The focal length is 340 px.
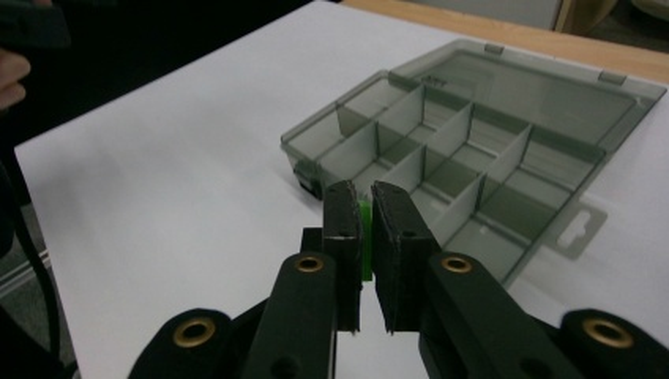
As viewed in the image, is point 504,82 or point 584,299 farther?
point 504,82

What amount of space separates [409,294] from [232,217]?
0.767 ft

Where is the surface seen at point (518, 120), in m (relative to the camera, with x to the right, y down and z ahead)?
(0.137, -0.051, 0.253)

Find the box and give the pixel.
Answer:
(474, 135)

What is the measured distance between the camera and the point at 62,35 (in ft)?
0.64

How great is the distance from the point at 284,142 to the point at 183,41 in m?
0.76

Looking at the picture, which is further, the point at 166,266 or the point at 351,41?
the point at 351,41

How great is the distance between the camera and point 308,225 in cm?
26.9

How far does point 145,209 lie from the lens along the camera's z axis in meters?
0.31

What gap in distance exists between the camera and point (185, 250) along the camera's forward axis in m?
0.27

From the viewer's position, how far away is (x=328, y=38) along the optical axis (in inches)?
19.24

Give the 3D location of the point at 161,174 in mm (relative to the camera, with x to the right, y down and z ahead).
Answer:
(-174, -15, 344)

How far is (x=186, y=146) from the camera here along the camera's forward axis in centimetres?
36.9

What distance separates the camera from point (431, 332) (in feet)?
0.24

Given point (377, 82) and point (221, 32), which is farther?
point (221, 32)

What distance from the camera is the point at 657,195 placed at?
236mm

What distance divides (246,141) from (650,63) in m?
0.43

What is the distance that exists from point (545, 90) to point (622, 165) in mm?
102
